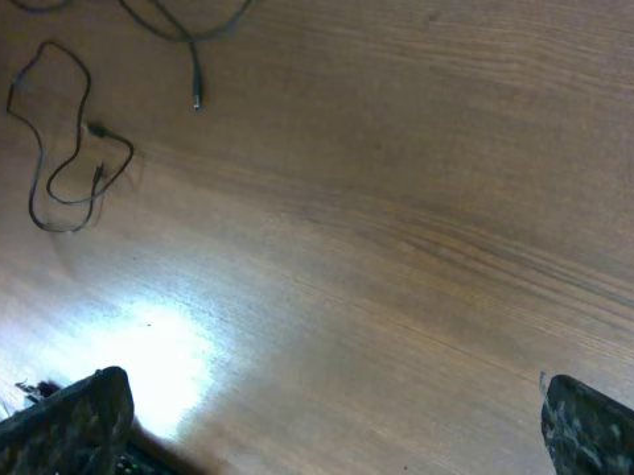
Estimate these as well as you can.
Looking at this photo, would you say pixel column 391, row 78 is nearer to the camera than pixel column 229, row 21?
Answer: yep
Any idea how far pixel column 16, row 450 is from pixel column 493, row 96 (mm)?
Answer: 389 millimeters
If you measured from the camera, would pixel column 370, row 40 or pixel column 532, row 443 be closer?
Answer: pixel column 532, row 443
